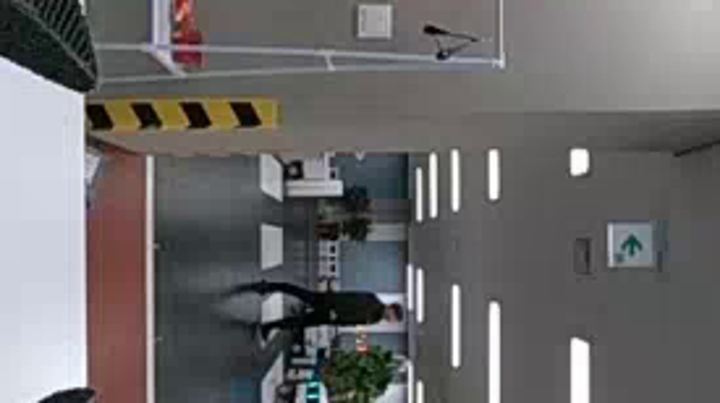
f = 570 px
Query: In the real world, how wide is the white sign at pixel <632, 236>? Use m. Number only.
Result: 0.25
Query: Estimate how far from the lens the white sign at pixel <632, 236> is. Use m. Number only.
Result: 2.91
